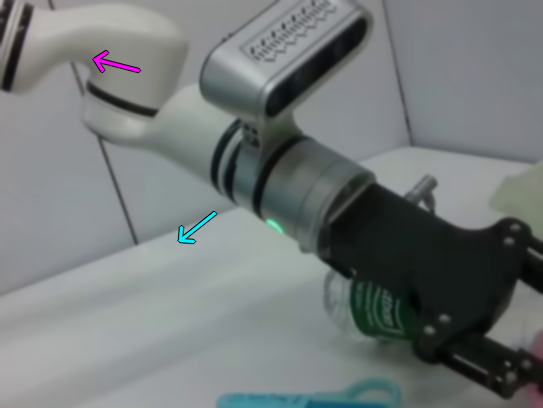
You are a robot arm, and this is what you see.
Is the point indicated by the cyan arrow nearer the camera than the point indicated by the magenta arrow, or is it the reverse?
The point indicated by the magenta arrow, by the look of it.
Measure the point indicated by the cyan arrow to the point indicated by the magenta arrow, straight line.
42.7cm
